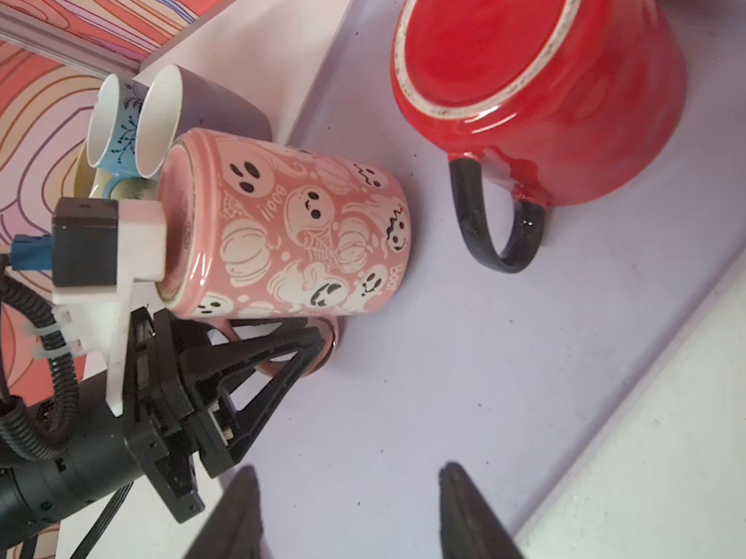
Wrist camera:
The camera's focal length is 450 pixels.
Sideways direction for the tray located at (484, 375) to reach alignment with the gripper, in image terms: left.
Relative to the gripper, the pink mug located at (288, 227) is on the left.
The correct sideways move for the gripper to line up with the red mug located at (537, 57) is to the right.
